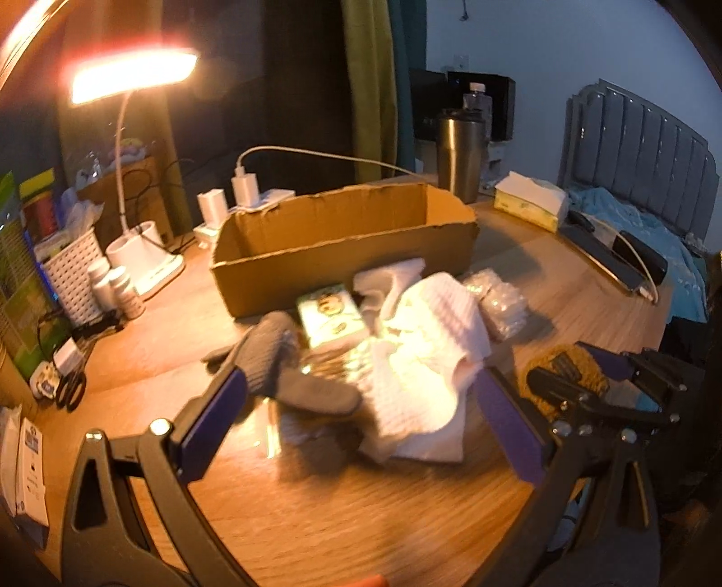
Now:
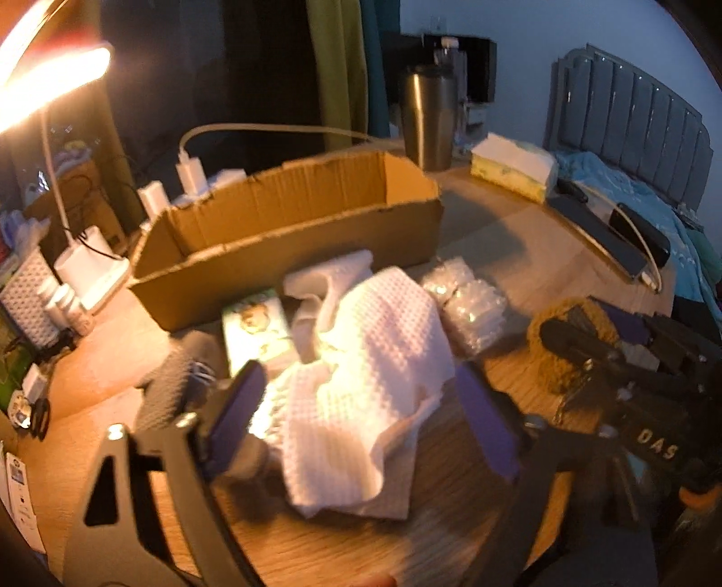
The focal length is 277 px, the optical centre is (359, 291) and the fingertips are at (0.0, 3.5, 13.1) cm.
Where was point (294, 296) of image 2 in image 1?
[360, 291]
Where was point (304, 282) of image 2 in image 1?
[372, 279]
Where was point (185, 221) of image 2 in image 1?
[252, 225]
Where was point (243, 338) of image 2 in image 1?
[319, 320]
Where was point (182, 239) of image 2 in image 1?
[245, 242]
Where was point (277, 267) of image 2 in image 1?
[348, 266]
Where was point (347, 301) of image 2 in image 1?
[409, 293]
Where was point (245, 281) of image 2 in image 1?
[319, 276]
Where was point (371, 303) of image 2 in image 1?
[430, 294]
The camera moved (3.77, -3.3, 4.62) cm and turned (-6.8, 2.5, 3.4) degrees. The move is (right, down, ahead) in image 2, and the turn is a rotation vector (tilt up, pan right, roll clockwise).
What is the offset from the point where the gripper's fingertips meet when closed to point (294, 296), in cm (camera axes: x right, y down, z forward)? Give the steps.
In image 1: (360, 291)
Lens distortion: small
Corrected for the turn = (360, 291) rotated by (6.8, -2.5, -3.4) degrees = (347, 258)
Disparity in x = 347 - 294 = 53 px
Pixels from centre = 347 - 359 = -12 px
Depth = (focal length * move right - pixels from centre * move ahead) / disparity = (277 * 3.77 - (-12) * 4.62) / 53 = (1044.29 - (-55.44)) / 53 = 1099.73 / 53 = 20.7 cm
Right of the camera = (x - centre x) * depth / focal length = (294 - 359) * 20.7 / 277 = -4.9 cm
Down from the camera = (y - centre y) * depth / focal length = (296 - 291) * 20.7 / 277 = 0.4 cm
Offset = (right, down, depth) - fingertips = (-4.9, 0.4, 20.7) - (0.0, 3.5, 13.1) = (-4.9, -3.1, 7.6) cm
Would the fingertips close on that exact spot? no
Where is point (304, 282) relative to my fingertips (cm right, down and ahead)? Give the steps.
In image 1: (372, 279)
Lens distortion: small
Corrected for the turn = (372, 279) rotated by (6.8, -2.5, -3.4) degrees = (358, 245)
Disparity in x = 358 - 304 = 54 px
Pixels from centre = 358 - 359 = -1 px
Depth = (focal length * move right - pixels from centre * move ahead) / disparity = (277 * 3.77 - (-1) * 4.62) / 54 = (1044.29 - (-4.62)) / 54 = 1048.91 / 54 = 19.4 cm
Right of the camera = (x - centre x) * depth / focal length = (304 - 359) * 19.4 / 277 = -3.9 cm
Down from the camera = (y - centre y) * depth / focal length = (282 - 291) * 19.4 / 277 = -0.6 cm
Offset = (right, down, depth) - fingertips = (-3.9, -0.6, 19.4) - (0.0, 3.5, 13.1) = (-3.9, -4.1, 6.3) cm
Would the fingertips close on that exact spot? no
